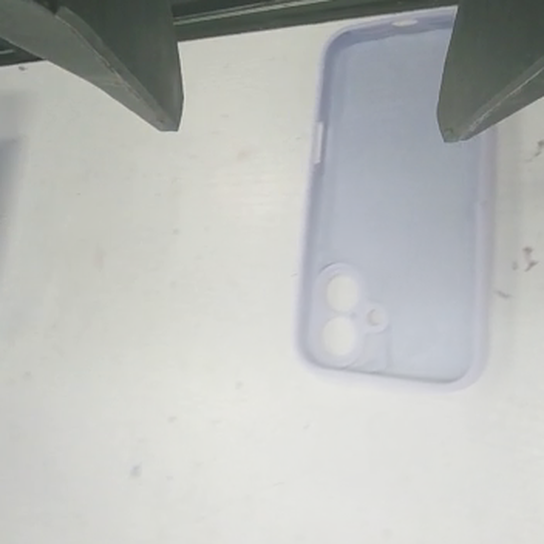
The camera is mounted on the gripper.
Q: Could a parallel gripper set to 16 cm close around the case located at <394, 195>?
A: Yes.
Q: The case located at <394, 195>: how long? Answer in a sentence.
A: A ruler laid along the case located at <394, 195> would read about 15.4 cm.
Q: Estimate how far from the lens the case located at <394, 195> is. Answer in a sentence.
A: The camera sees the case located at <394, 195> at a depth of 25.2 cm.
